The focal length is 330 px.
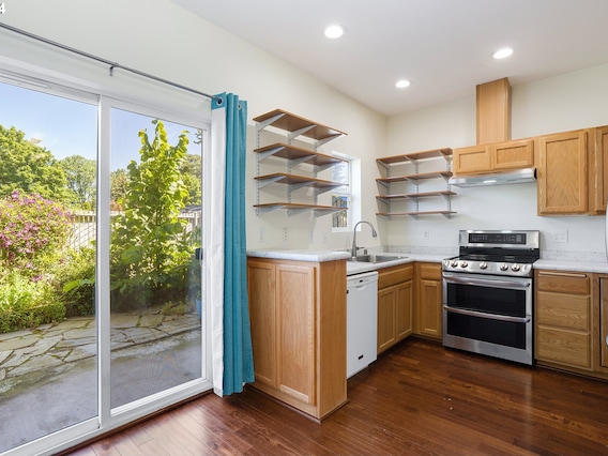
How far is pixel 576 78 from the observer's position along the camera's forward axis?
338 cm

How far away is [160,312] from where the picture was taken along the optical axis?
2.34 metres

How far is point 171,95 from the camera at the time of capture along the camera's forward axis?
7.55 feet

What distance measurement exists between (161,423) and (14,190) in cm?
163

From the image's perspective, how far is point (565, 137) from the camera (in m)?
3.13

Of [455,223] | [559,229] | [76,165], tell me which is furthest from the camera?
[455,223]

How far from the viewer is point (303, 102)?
10.9 ft

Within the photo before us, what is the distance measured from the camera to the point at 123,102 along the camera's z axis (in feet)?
6.90

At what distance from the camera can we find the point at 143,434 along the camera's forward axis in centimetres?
202

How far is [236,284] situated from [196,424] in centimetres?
92

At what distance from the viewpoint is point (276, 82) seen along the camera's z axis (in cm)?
305

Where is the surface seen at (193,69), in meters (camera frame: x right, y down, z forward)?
(-0.82, -1.17, 2.42)

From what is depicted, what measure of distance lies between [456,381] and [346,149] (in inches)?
102

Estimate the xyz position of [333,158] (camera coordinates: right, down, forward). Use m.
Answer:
(0.28, -0.67, 3.22)

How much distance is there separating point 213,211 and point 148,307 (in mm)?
800

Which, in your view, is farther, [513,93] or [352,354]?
[513,93]

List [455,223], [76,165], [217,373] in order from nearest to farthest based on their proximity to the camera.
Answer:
1. [76,165]
2. [217,373]
3. [455,223]

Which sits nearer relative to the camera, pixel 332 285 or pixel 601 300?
pixel 332 285

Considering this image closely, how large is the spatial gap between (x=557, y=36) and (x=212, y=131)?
291cm

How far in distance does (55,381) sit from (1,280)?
665mm

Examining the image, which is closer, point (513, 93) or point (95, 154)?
point (95, 154)

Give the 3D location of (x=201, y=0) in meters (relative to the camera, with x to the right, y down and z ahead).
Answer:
(-0.70, -1.56, 2.26)

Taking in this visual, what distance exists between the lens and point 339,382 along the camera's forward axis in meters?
2.35
